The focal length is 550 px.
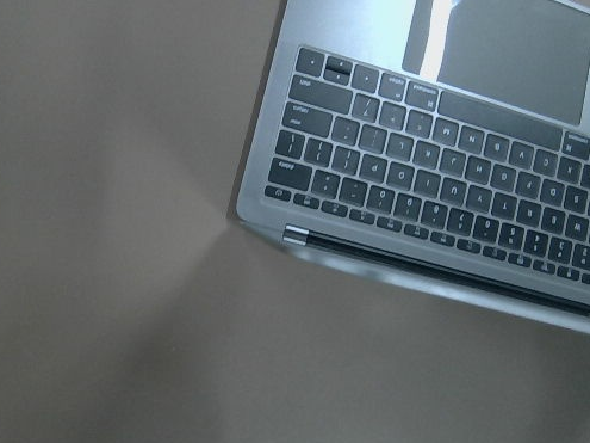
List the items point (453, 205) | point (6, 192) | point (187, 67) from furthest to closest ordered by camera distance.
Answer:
point (453, 205), point (187, 67), point (6, 192)

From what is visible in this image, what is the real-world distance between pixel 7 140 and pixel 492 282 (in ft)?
1.060

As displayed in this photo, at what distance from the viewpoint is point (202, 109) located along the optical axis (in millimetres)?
354

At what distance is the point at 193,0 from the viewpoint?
0.359 m

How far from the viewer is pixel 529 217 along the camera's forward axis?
387 mm

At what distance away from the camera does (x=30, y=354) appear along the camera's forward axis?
12.53 inches

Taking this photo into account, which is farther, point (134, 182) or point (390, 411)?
point (390, 411)

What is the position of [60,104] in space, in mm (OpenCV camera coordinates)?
(-144, -72, 335)

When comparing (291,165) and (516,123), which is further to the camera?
(516,123)

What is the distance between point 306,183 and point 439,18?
150 mm

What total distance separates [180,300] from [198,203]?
61 millimetres

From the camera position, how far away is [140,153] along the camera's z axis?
0.343 meters

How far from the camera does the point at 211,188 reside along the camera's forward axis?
0.351 m

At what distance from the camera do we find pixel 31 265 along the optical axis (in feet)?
1.060

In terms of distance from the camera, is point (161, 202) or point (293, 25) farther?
point (293, 25)

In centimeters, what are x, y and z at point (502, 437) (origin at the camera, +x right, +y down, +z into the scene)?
(14.0, 14.6, 37.8)

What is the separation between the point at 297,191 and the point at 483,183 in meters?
0.128

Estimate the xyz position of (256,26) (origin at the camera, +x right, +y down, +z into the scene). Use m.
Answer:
(-0.025, -0.128, 0.367)

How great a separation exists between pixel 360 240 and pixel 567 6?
0.233 meters

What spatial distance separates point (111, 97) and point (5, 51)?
68 millimetres

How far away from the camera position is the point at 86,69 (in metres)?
0.341

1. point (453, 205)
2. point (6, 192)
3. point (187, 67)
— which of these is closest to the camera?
point (6, 192)

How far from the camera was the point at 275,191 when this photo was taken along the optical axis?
0.352 m
